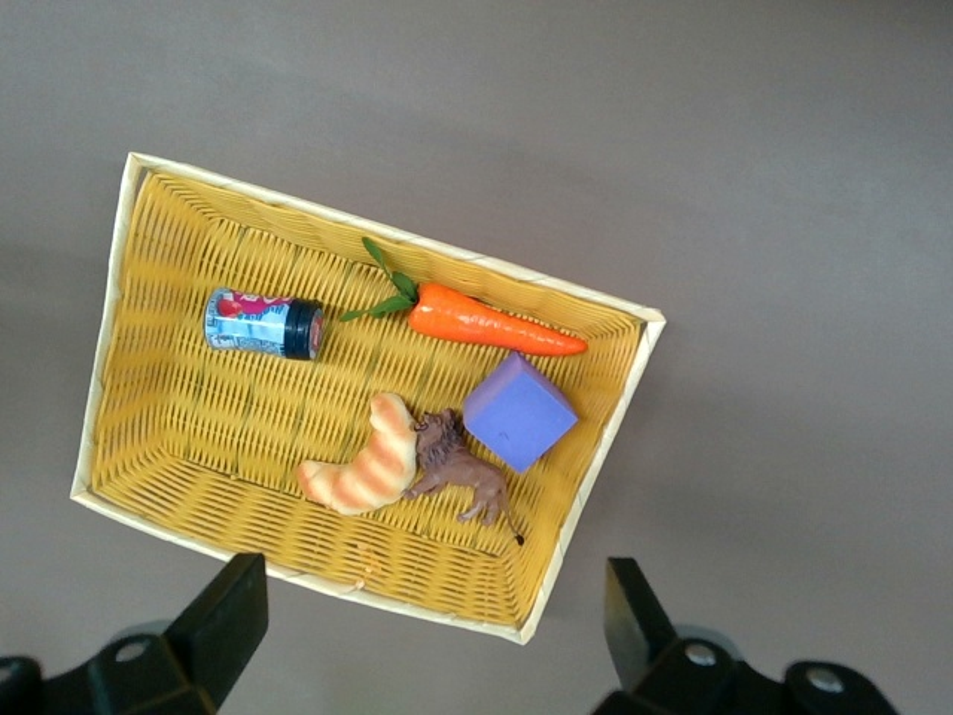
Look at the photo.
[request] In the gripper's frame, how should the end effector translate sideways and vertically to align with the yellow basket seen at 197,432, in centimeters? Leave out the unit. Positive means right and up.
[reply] -22.9, -4.1
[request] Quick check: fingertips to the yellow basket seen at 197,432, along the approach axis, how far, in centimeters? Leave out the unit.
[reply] 32.8
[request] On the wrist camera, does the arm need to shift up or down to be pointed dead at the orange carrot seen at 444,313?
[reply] up
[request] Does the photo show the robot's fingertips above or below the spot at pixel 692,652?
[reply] above
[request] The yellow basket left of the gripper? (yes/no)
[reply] yes
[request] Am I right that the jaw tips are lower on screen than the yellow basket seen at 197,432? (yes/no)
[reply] yes
